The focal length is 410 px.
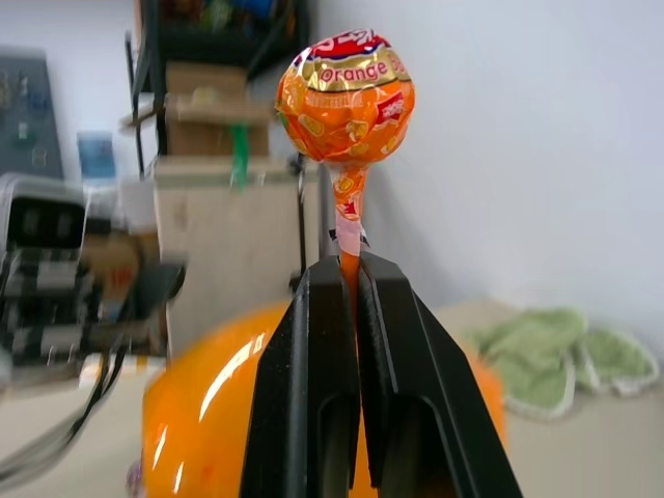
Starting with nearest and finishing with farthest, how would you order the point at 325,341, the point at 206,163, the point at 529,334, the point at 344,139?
the point at 325,341 < the point at 344,139 < the point at 529,334 < the point at 206,163

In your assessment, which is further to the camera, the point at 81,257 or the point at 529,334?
the point at 529,334

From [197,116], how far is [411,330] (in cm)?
91.9

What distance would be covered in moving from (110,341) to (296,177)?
81.7 cm

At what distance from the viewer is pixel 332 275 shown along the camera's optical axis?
0.268 feet

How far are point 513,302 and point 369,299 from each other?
767mm

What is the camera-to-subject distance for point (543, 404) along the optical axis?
0.45 metres

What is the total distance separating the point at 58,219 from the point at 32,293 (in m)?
0.05

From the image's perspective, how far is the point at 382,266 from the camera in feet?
0.28

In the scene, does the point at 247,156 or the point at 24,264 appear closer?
the point at 24,264

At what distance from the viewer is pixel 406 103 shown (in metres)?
0.09

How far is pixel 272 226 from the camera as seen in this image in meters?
1.01

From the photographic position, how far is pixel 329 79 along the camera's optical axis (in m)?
0.09

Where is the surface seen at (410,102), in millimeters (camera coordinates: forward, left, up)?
(91, -19, 32)

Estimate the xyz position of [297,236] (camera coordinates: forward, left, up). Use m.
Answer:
(1.041, 0.069, 0.026)

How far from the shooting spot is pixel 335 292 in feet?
0.25

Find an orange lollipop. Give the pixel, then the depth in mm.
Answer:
[346,95], 87 mm

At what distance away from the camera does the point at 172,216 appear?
0.93m
